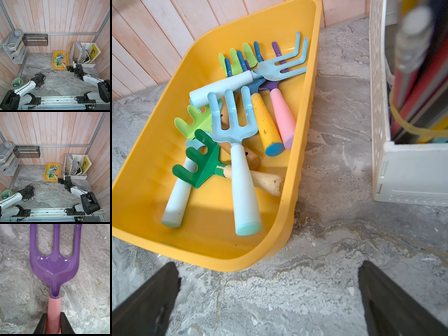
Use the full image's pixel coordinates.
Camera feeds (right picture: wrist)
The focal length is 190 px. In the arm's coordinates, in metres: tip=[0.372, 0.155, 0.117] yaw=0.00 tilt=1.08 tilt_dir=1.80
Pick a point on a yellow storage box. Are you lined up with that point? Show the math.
Yellow storage box: at (199, 255)
Where the gripper would land, going straight down: (314, 282)
Offset right in the picture: about -0.077 m
Offset up in the picture: about 0.016 m
Picture right, in the arm's axes = (cos(yaw), sin(yaw)) = (cos(0.00), sin(0.00)) = (1.000, 0.000)
Picture up, in the arm's axes = (-sin(yaw), cos(yaw)) = (0.000, 1.000)
Move = offset right * picture right + offset up * picture up = -0.077 * (1.000, 0.000) + 0.016 * (0.000, 1.000) = (-0.077, 0.016) m
Target = tip + move = (0.372, 0.155) + (-0.077, 0.016) = (0.295, 0.171) m
Distance to move = sqrt((-0.077)^2 + 0.016^2) = 0.079 m
Lined up (within 0.02 m)? 0.079 >= 0.02, so no
